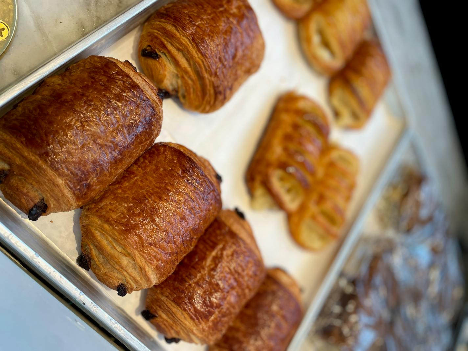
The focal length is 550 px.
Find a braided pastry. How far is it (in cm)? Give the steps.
Pixel: (287, 154)
Endpoints: (268, 207), (308, 98)
Size in pixels = sqrt((308 - 268)^2 + (207 - 98)^2) = 116 px
True size: about 11.4 cm
Distance = focal length * true size / size in pixels = 550 * 11.4 / 116 = 54.1 cm
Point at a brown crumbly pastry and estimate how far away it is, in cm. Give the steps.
Pixel: (149, 218)
Endpoints: (97, 276), (202, 159)
Size in pixels = sqrt((202 - 97)^2 + (276 - 159)^2) = 157 px
True size: about 11.1 cm
Distance = focal length * true size / size in pixels = 550 * 11.1 / 157 = 38.9 cm
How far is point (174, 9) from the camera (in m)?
0.427
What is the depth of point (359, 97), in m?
0.608
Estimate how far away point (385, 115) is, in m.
0.696
